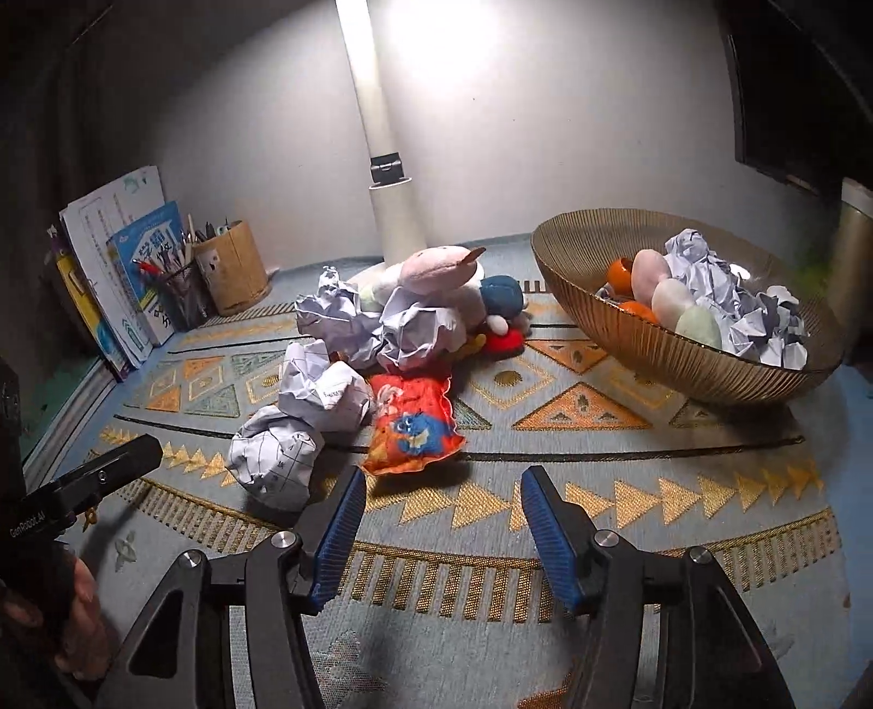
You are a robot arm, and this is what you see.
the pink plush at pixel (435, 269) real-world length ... 48 mm.
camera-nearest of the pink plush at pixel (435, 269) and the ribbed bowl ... The pink plush.
